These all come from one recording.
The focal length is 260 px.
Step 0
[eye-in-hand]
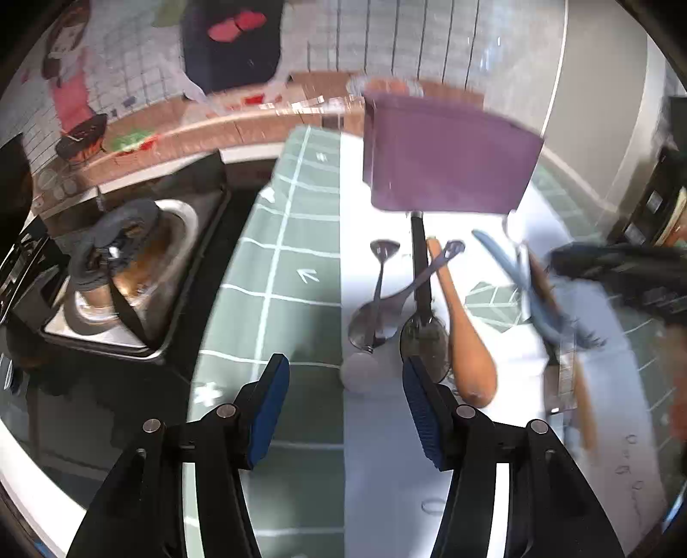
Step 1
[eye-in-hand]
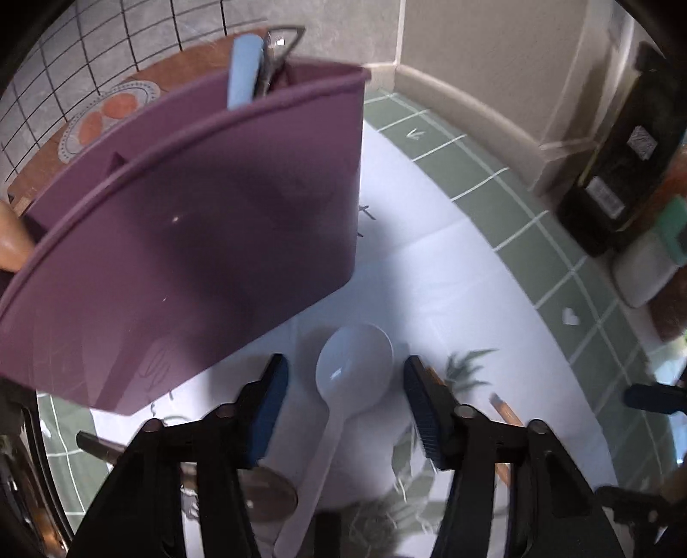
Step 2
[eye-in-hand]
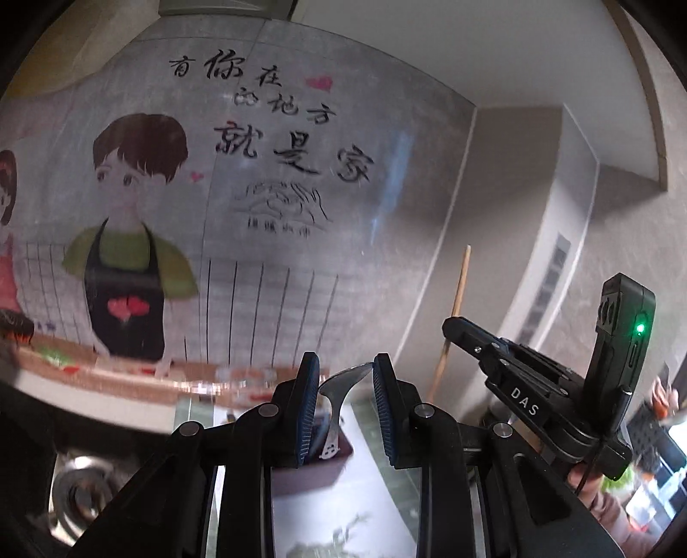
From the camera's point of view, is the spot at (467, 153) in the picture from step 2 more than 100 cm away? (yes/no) No
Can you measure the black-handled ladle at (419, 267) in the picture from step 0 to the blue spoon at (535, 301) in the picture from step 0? My estimate is 11.0 cm.
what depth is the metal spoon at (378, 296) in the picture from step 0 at 18.5 cm from the camera.
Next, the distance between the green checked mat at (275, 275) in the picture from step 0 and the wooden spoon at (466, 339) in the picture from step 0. approx 13.7 cm
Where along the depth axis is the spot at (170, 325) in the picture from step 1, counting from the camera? Maybe 8.8 cm.
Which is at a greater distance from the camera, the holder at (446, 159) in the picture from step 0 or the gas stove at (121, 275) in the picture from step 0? The holder, I'd say.
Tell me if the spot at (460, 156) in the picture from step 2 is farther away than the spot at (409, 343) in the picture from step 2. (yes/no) No
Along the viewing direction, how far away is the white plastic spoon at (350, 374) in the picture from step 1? 12.0 cm from the camera.
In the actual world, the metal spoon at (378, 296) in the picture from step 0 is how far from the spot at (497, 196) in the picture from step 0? It comes to 18.4 cm.
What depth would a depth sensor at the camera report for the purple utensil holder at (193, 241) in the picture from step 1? Its depth is about 7.0 cm.
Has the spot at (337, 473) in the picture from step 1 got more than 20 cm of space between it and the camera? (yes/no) No
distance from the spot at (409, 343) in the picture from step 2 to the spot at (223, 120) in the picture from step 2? My estimate is 52.5 cm.
